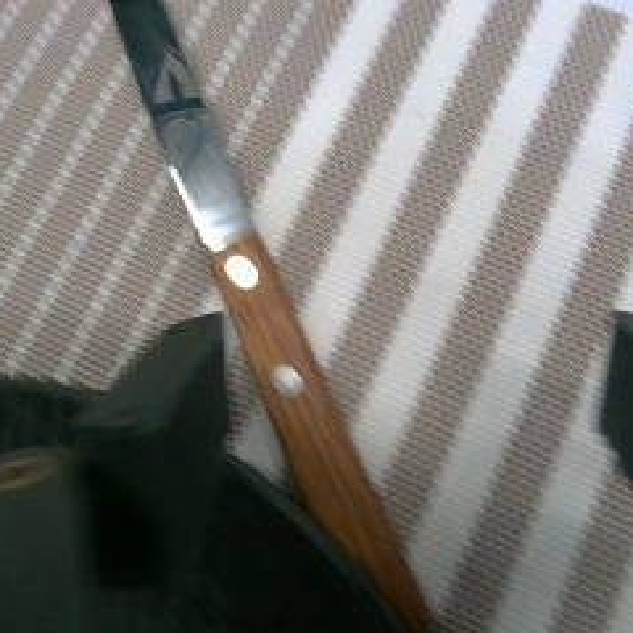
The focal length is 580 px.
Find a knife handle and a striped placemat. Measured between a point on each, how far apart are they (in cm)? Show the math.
Knife handle: at (341, 502), depth ≈ 12.5 cm
Striped placemat: at (526, 164), depth ≈ 14.3 cm
Offset across the image ≈ 9.1 cm
Depth offset = 14.3 − 12.5 = 1.8 cm
Straight-line distance = √(offset across the image² + depth offset²) = √(9.1² + 1.8²) = 9.3 cm
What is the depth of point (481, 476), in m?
0.129
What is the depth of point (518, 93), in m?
0.147
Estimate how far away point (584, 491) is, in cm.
12.8
